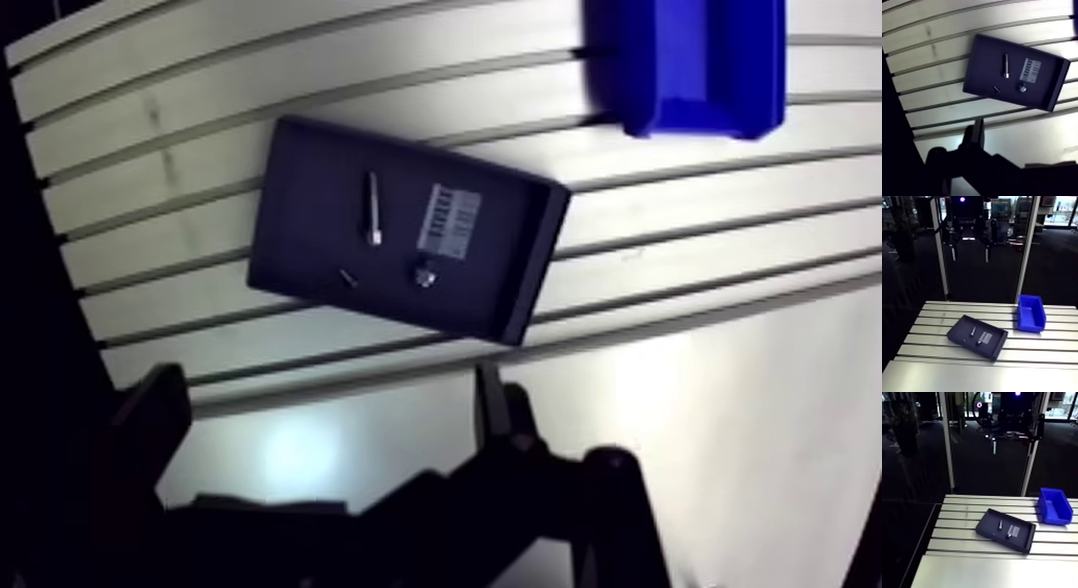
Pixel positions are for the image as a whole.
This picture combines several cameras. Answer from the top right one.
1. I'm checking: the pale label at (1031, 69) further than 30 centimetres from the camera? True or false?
true
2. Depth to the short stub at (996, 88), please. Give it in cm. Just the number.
44.0
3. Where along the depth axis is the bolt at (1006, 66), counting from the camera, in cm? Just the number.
41.7
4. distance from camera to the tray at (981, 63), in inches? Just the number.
16.8
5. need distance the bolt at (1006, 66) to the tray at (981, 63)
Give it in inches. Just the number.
2.1
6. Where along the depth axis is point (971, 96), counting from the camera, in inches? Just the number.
18.2
